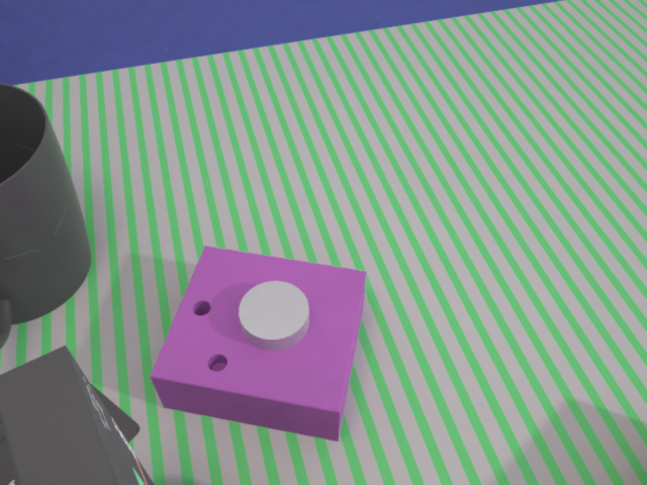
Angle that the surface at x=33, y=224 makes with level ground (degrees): 87 deg
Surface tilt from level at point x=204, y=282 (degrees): 0 deg
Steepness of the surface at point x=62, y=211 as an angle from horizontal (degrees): 87 deg
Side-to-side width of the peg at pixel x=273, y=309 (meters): 0.03 metres
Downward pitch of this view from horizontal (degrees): 50 deg
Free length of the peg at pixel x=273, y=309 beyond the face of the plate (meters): 0.01 metres
